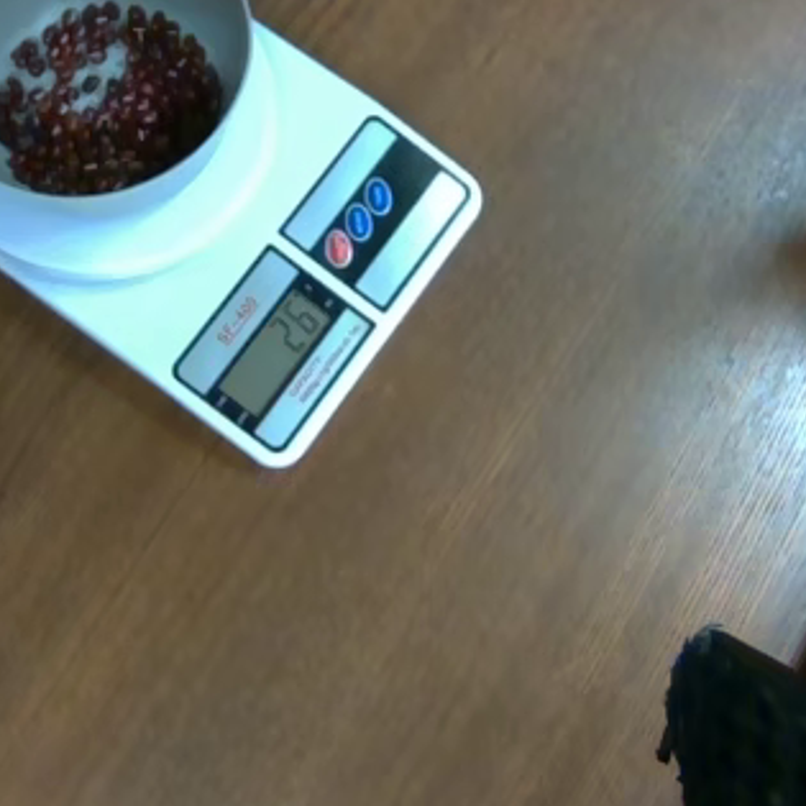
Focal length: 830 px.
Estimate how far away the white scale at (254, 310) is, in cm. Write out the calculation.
True size ≈ 15.3 cm
Edge pixels: (82, 331), (293, 48)
Size in pixels = sqrt((293 - 82)^2 + (331 - 48)^2) = 353 px
Depth = focal length * true size / size in pixels = 830 * 15.3 / 353 = 36.0 cm
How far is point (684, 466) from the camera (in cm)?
35.3
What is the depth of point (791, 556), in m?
0.347
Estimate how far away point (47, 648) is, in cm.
33.3
